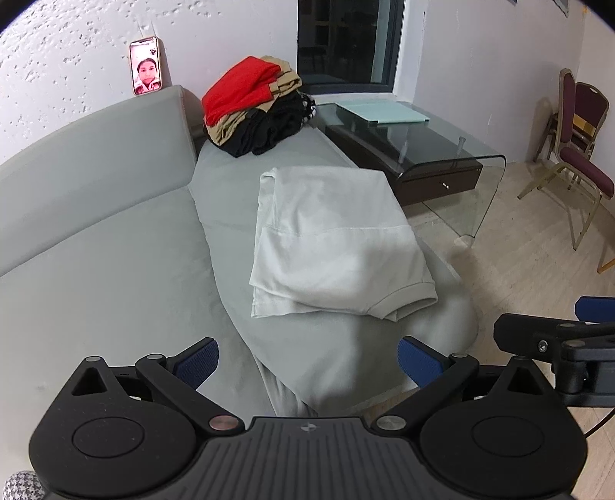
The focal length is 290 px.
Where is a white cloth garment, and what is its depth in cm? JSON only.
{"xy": [336, 242], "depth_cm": 35.3}
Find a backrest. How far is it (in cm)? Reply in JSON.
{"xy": [127, 153], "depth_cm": 50.2}
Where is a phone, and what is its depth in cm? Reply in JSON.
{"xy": [144, 51], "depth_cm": 43.6}
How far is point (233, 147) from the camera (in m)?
0.517
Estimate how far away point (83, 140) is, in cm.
44.2
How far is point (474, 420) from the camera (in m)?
0.054
